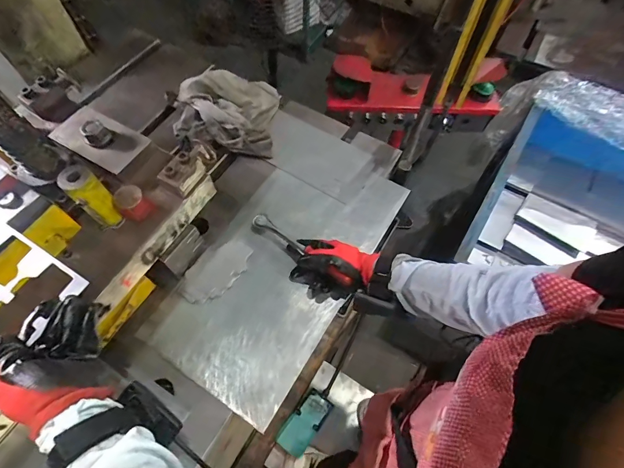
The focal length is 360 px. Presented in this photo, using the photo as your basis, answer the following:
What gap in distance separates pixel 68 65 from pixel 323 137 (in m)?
0.67

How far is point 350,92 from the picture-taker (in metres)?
1.17

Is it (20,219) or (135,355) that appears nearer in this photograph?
(20,219)

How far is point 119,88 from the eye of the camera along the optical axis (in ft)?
2.82

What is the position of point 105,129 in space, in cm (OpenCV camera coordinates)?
(-33.2, -16.8, 57.4)

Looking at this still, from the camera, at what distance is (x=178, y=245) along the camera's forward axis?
22.64 inches

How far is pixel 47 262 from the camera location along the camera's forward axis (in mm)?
408

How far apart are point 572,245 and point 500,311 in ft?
4.26

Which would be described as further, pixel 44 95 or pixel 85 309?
pixel 44 95

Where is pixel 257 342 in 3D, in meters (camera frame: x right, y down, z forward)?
(-0.089, 0.178, 0.582)

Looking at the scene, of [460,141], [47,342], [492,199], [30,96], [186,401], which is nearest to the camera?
[47,342]

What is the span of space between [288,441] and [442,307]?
0.92 m

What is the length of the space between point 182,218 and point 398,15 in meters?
2.51

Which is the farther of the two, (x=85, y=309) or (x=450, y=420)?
(x=85, y=309)

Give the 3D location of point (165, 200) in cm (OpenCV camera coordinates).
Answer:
(-22.7, -5.1, 55.2)

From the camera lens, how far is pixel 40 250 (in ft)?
1.36

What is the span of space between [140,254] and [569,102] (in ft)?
4.92

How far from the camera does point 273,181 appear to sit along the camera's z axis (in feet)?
2.38

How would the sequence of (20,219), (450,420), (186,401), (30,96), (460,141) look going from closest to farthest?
(450,420)
(20,219)
(186,401)
(30,96)
(460,141)

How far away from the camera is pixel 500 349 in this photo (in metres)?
0.27

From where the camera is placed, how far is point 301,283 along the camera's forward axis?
0.62 m

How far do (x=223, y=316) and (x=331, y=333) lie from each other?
2.707ft

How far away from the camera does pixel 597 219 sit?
1.44m
